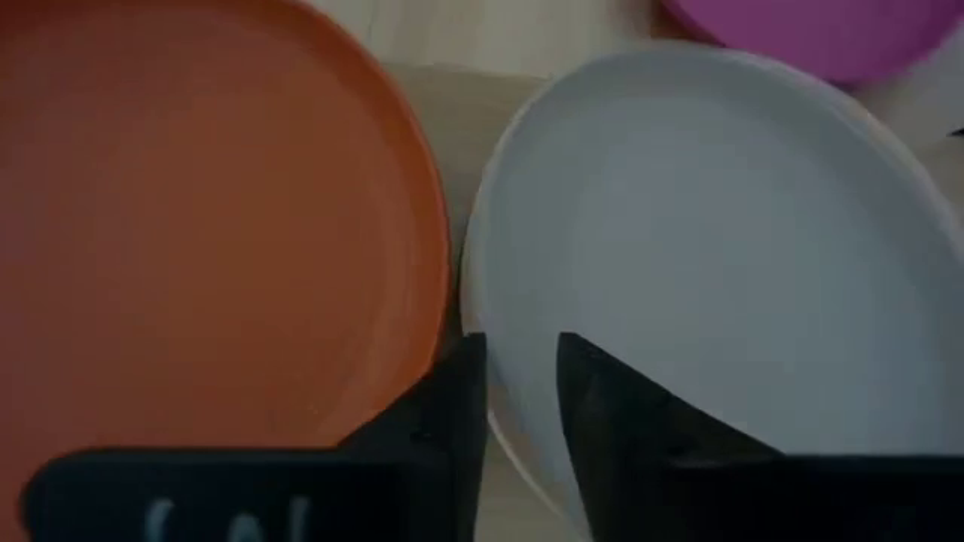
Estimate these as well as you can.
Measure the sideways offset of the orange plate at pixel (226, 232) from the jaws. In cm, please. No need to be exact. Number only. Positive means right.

-10

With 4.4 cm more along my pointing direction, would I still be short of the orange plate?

yes

